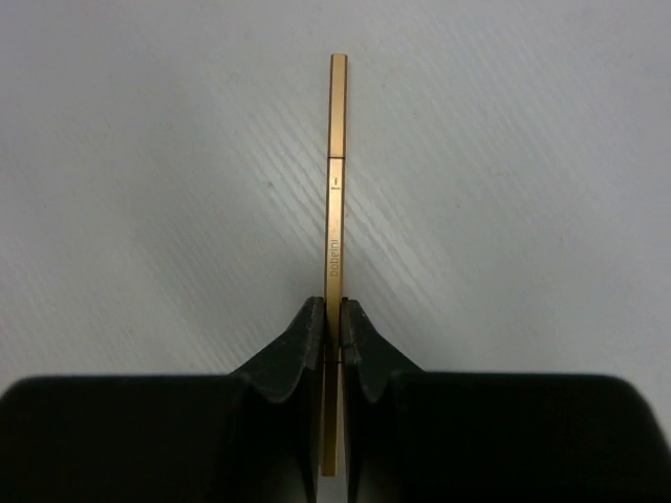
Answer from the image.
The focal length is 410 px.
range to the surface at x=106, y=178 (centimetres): 15
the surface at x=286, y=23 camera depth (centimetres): 15
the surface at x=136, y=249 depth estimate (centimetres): 15
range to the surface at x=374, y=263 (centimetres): 15
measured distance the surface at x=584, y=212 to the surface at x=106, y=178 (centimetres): 18
